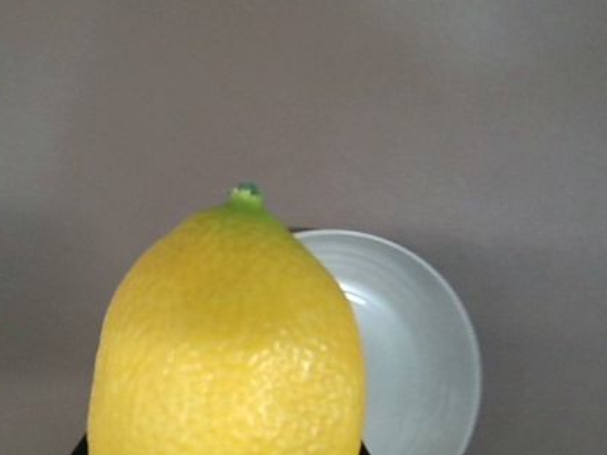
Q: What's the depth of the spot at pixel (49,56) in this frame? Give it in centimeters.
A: 30.1
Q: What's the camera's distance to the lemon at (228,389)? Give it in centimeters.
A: 10.3
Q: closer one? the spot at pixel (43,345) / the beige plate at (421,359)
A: spot at pixel (43,345)
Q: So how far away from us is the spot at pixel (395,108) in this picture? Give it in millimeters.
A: 353
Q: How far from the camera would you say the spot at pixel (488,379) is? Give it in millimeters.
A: 376
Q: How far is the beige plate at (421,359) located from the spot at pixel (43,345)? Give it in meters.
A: 0.228
